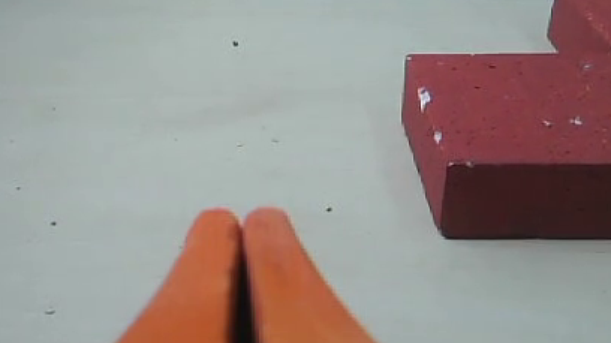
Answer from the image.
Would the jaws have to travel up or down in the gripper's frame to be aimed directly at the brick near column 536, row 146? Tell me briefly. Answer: Move down.
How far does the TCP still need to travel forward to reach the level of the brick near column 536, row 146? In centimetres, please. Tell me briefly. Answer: About 24.6 cm.
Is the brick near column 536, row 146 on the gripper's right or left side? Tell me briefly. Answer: Right for the brick near column 536, row 146.
